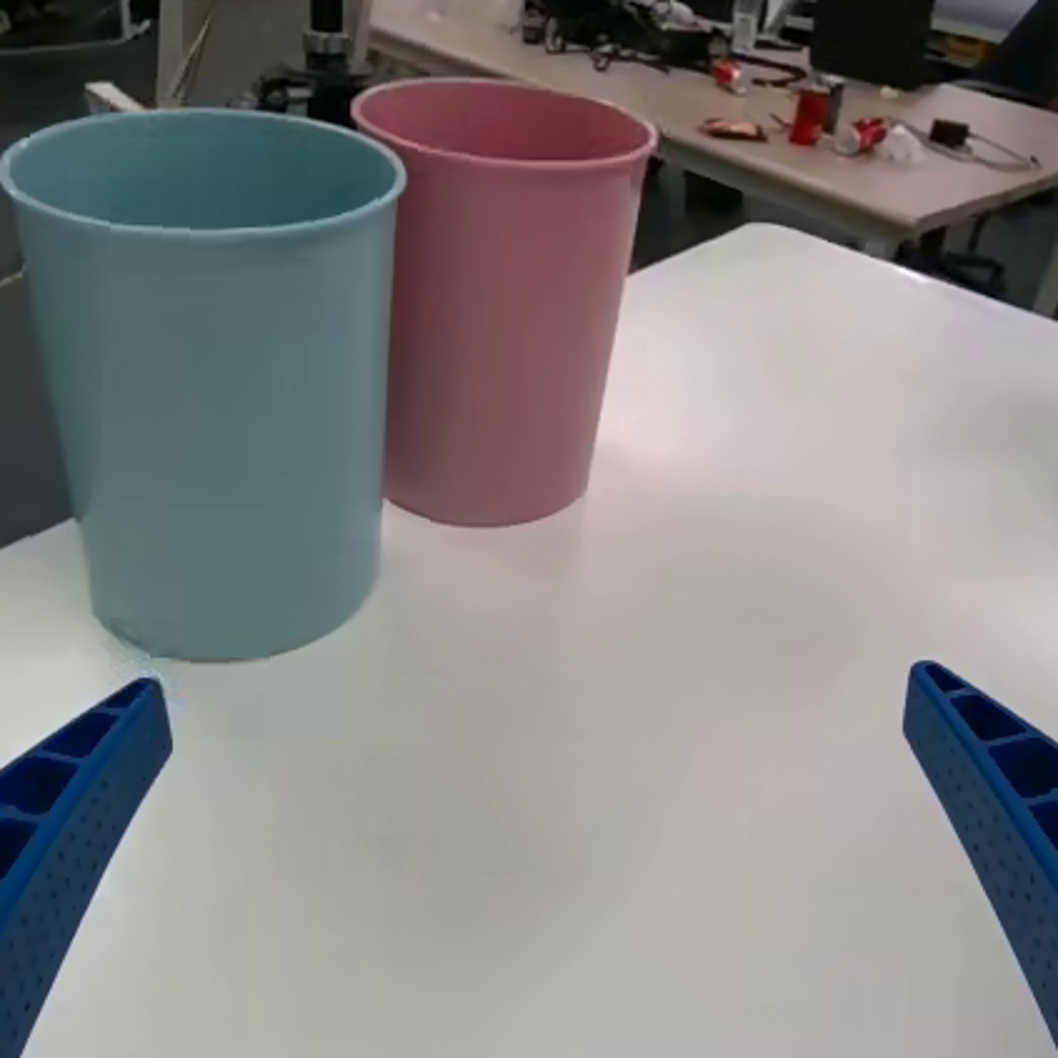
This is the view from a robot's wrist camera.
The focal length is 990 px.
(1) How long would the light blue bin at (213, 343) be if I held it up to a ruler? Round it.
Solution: 27 cm
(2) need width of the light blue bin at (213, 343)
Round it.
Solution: 14 cm
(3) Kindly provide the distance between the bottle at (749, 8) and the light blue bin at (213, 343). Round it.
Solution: 238 cm
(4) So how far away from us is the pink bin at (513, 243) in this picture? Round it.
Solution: 48 cm
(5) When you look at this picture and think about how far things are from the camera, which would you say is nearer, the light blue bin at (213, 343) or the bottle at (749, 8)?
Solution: the light blue bin
